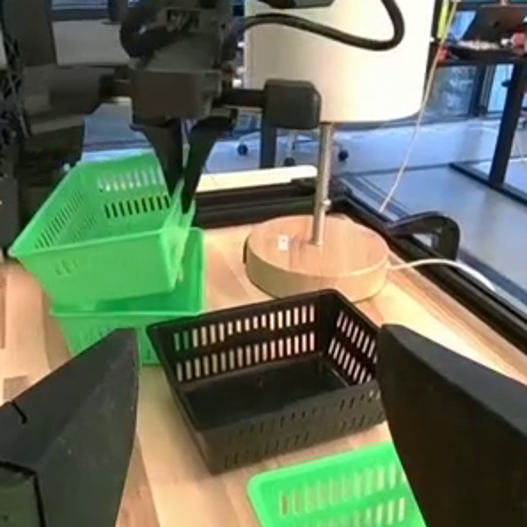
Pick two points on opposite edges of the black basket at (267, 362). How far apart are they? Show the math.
Real span ≈ 10.9 cm
Edge pixels: (256, 306), (295, 448)
Apparent span = √((295 - 256)² + (448 - 306)²) = 147 px
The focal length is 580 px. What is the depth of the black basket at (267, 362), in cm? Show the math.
Distance = focal length × real span / apparent span = 580 × 10.9 / 147 = 43.0 cm
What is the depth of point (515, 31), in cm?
266.5
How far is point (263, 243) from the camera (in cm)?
57.4
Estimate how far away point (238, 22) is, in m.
0.395
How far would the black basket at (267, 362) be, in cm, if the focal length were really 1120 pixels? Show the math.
Distance = focal length × real span / apparent span = 1120 × 10.9 / 147 = 83.0 cm
